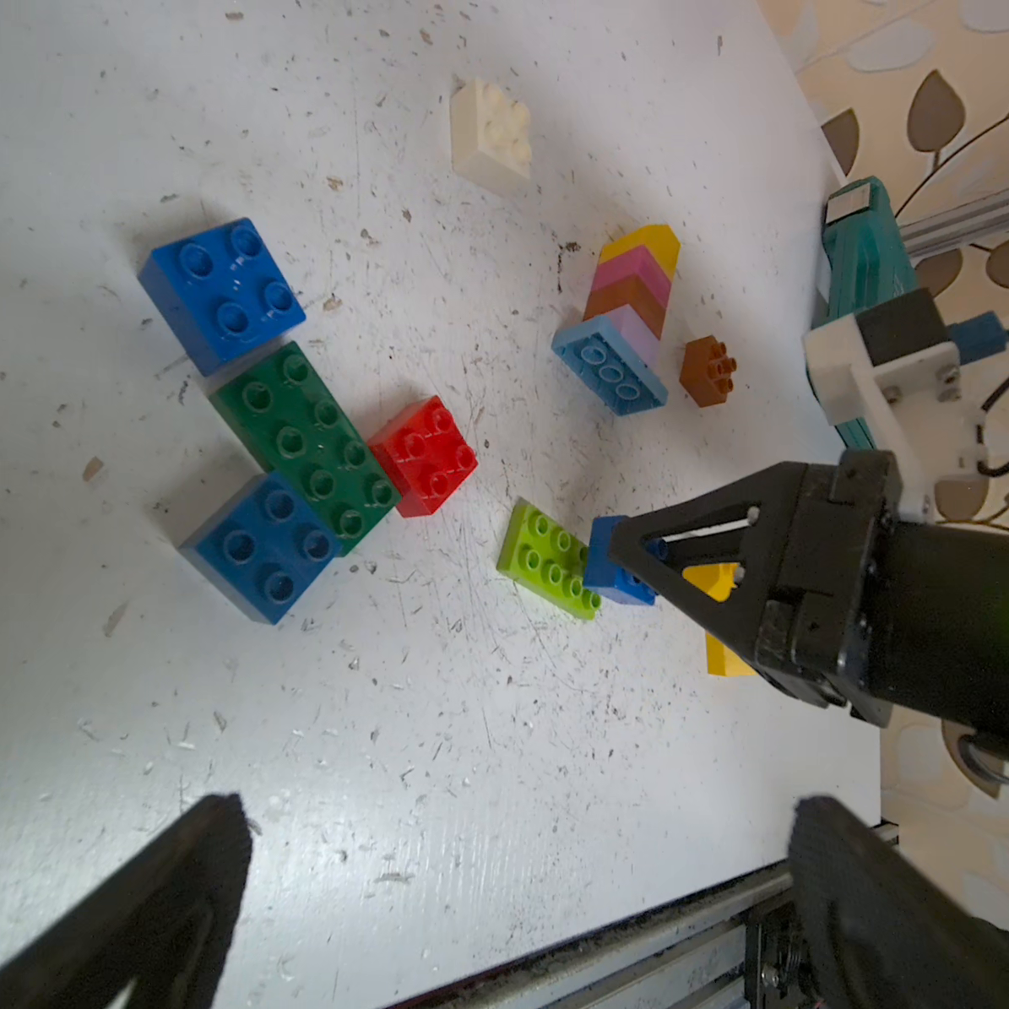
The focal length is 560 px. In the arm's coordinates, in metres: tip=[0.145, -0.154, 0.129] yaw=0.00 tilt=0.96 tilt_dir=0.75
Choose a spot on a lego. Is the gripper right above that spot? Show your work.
Lego: pixel (215, 286)
Going straight down, the gripper lands at: (246, 714)
Offset right in the picture: about -0.022 m
Offset up in the picture: about 0.118 m
Picture right, in the arm's axes = (cos(yaw), sin(yaw)) = (cos(0.00), sin(0.00)) = (1.000, 0.000)
Picture up, in the arm's axes = (-sin(yaw), cos(yaw)) = (0.000, 1.000)
Move = offset right * picture right + offset up * picture up = -0.022 * (1.000, 0.000) + 0.118 * (0.000, 1.000) = (-0.022, 0.118) m
Target = tip + move = (0.145, -0.154) + (-0.022, 0.118) = (0.123, -0.036) m
Distance to move = sqrt((-0.022)^2 + 0.118^2) = 0.120 m
Lined up (within 0.02 m)? 0.120 >= 0.02, so no
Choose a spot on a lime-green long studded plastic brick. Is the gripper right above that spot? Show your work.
Lime-green long studded plastic brick: pixel (542, 554)
Going straight down, the gripper lands at: (246, 714)
Offset right in the picture: about 0.124 m
Offset up in the picture: about 0.050 m
Picture right, in the arm's axes = (cos(yaw), sin(yaw)) = (cos(0.00), sin(0.00)) = (1.000, 0.000)
Picture up, in the arm's axes = (-sin(yaw), cos(yaw)) = (0.000, 1.000)
Move = offset right * picture right + offset up * picture up = 0.124 * (1.000, 0.000) + 0.050 * (0.000, 1.000) = (0.124, 0.050) m
Target = tip + move = (0.145, -0.154) + (0.124, 0.050) = (0.269, -0.104) m
Distance to move = sqrt(0.124^2 + 0.050^2) = 0.134 m
Lined up (within 0.02 m)? 0.134 >= 0.02, so no
